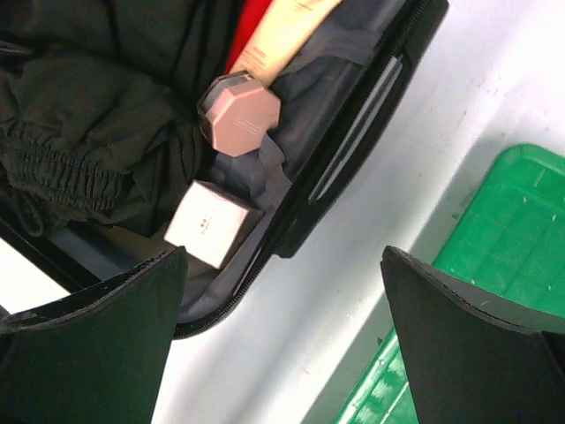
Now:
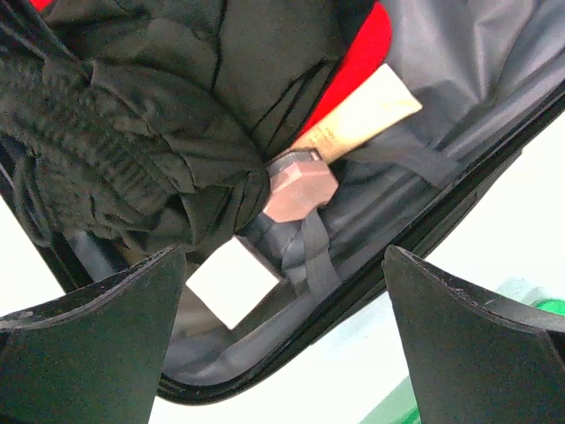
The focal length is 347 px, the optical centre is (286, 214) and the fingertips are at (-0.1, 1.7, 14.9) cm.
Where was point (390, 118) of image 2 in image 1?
[315, 18]
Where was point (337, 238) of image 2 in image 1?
[293, 153]
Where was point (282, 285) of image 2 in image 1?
[258, 216]
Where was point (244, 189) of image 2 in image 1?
[179, 135]
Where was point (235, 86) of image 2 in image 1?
[138, 29]
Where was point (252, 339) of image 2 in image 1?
[230, 268]
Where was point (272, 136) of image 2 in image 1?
[196, 72]
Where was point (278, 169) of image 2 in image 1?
[212, 100]
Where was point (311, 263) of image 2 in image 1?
[270, 185]
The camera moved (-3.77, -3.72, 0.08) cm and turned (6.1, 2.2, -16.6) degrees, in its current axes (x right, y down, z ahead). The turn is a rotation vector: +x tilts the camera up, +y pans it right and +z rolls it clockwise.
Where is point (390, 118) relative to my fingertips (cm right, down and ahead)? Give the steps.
Same point in image 1: (315, 18)
Lens distortion: small
Corrected for the turn = (315, 18) rotated by (-6.1, -2.2, 16.6) degrees = (347, 78)
Shift in x = 347 - 390 = -43 px
Pixels from centre = 347 - 286 = 61 px
Depth = (focal length * move right - pixels from centre * move ahead) / shift = (347 * (-3.77) - 61 * 0.08) / (-43) = (-1308.19 - 4.88) / (-43) = -1313.07 / (-43) = 30.5 cm
Right of the camera = (x - centre x) * depth / focal length = (390 - 286) * 30.5 / 347 = 9.1 cm
Down from the camera = (y - centre y) * depth / focal length = (118 - 214) * 30.5 / 347 = -8.4 cm
Offset = (right, down, depth) - fingertips = (9.1, -8.4, 30.5) - (-0.1, 1.7, 14.9) = (9.2, -10.1, 15.6) cm
Is that point where the fingertips would close? no
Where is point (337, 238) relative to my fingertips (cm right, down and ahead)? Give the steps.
Same point in image 1: (293, 153)
Lens distortion: small
Corrected for the turn = (293, 153) rotated by (-6.1, -2.2, 16.6) degrees = (291, 193)
Shift in x = 291 - 337 = -46 px
Pixels from centre = 291 - 286 = 5 px
Depth = (focal length * move right - pixels from centre * move ahead) / shift = (347 * (-3.77) - 5 * 0.08) / (-46) = (-1308.19 - 0.4) / (-46) = -1308.59 / (-46) = 28.4 cm
Right of the camera = (x - centre x) * depth / focal length = (337 - 286) * 28.4 / 347 = 4.2 cm
Down from the camera = (y - centre y) * depth / focal length = (238 - 214) * 28.4 / 347 = 2.0 cm
Offset = (right, down, depth) - fingertips = (4.2, 2.0, 28.4) - (-0.1, 1.7, 14.9) = (4.3, 0.3, 13.5) cm
Is that point where the fingertips would close? no
